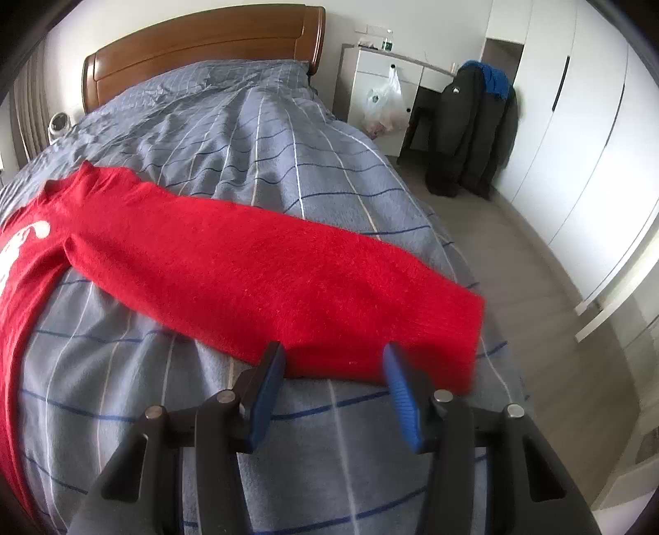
in the picture how much farther away pixel 236,148 is than pixel 207,372
No need to be exact. Answer: 169 millimetres
How far back from the lens is pixel 482,471? No need to be exact. Answer: 79 millimetres
Which is closer to where the photo was taken from, pixel 382,481 or pixel 315,330? Answer: pixel 382,481
From the camera, how far is pixel 321,291? No need to be exact. Answer: 137 millimetres
Could you estimate how far pixel 163,379 is from the camera? No need to be exact. Answer: 106 millimetres
